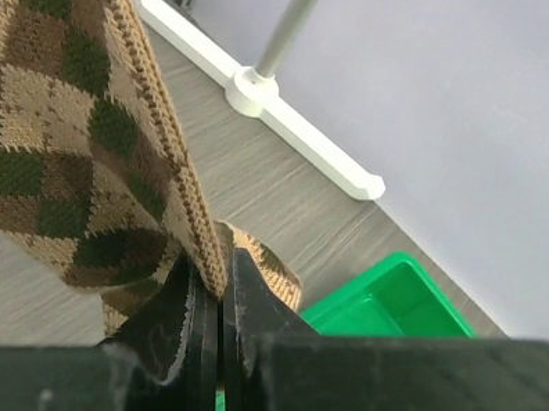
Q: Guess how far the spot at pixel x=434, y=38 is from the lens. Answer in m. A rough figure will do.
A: About 0.57 metres from the camera.
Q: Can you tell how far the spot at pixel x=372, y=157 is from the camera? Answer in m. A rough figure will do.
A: Approximately 0.67 metres.
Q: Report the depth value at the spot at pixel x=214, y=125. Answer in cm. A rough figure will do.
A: Roughly 59 centimetres from the viewpoint.
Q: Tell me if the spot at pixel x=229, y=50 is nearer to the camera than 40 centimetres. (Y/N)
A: N
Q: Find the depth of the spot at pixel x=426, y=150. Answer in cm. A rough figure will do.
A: Approximately 63 centimetres.
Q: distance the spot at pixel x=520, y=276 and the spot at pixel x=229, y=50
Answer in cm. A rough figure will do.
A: roughly 45 centimetres
